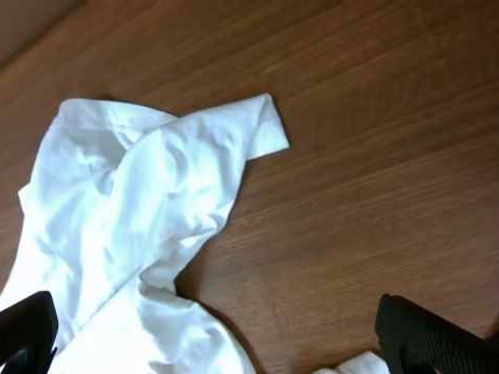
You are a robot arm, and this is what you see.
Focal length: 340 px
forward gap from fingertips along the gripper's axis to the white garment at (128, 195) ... 19.8 cm.
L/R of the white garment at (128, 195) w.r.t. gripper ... Left.
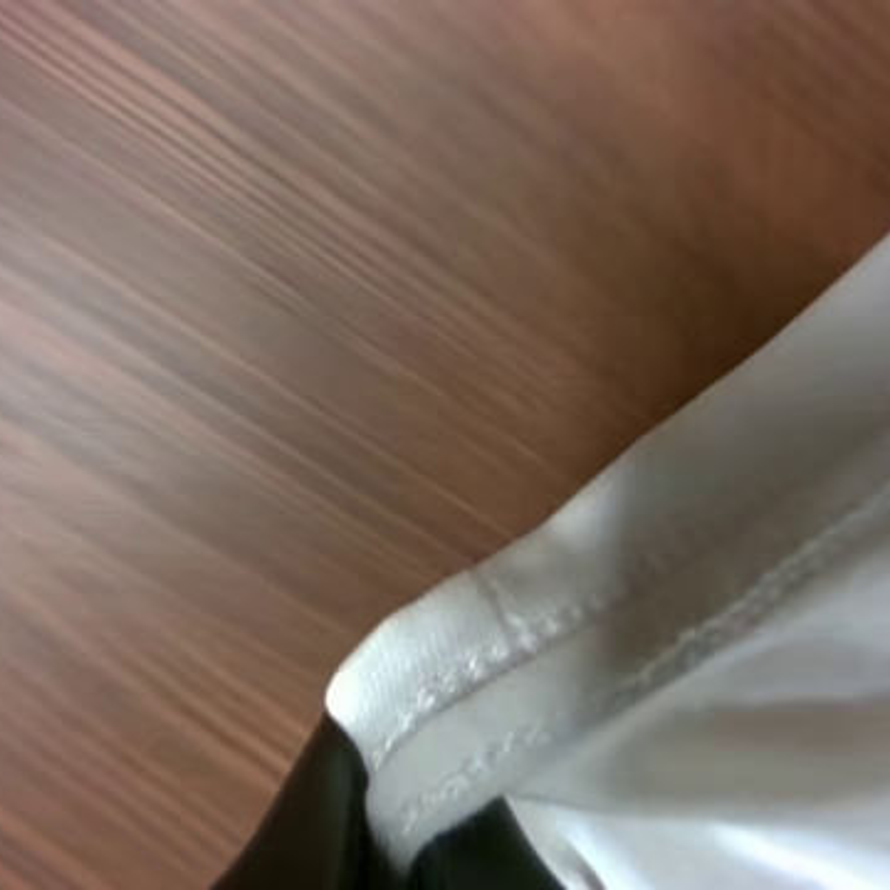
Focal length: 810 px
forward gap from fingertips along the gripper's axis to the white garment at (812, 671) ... 3.5 cm.
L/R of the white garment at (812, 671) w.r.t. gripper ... Right.
